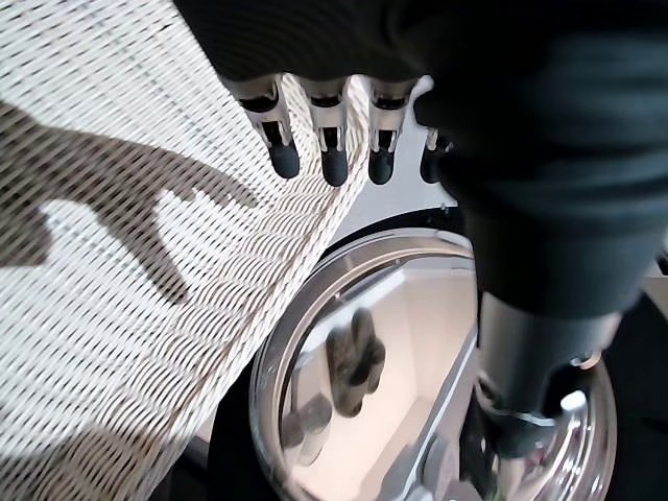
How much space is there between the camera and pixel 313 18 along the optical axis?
61 mm

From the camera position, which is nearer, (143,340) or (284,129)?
(284,129)

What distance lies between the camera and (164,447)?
0.18 meters

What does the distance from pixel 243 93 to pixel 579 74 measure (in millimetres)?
89

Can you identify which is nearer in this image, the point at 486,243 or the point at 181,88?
the point at 486,243

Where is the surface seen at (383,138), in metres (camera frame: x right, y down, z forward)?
(0.018, -0.056, 0.140)

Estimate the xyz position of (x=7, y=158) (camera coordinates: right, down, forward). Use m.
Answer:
(-0.164, -0.055, 0.160)

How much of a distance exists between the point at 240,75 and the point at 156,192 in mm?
156

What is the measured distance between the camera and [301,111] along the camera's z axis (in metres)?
0.27

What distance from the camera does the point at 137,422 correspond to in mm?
191

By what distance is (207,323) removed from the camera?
0.722 ft

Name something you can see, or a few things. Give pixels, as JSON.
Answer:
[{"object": "woven tray", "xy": [115, 302]}]

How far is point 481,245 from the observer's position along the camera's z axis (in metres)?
0.07

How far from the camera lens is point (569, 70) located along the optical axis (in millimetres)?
44

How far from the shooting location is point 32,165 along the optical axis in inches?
6.56

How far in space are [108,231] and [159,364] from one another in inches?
3.44

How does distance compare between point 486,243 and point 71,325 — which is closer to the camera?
point 486,243
